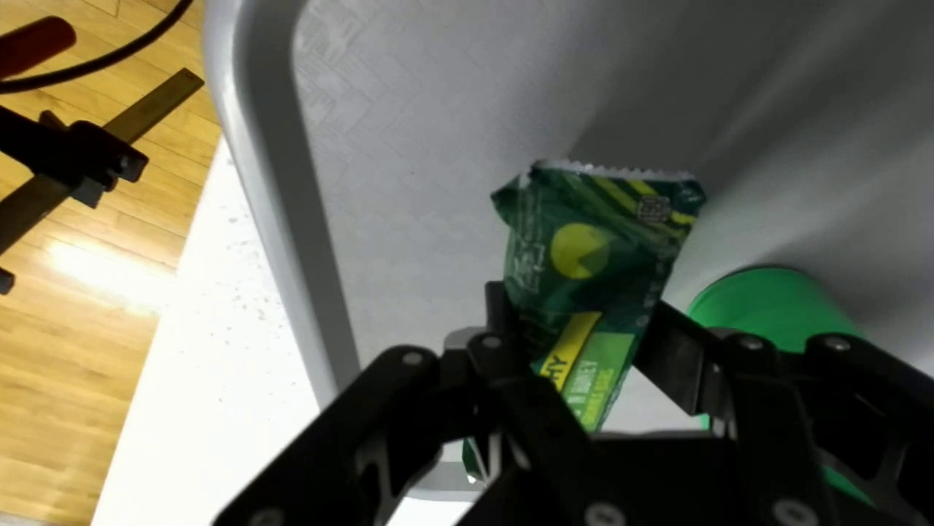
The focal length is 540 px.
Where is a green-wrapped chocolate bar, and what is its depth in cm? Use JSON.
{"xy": [598, 220], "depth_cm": 12.9}
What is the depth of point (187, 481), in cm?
35.5
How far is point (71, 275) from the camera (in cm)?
154.7
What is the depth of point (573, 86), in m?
0.17
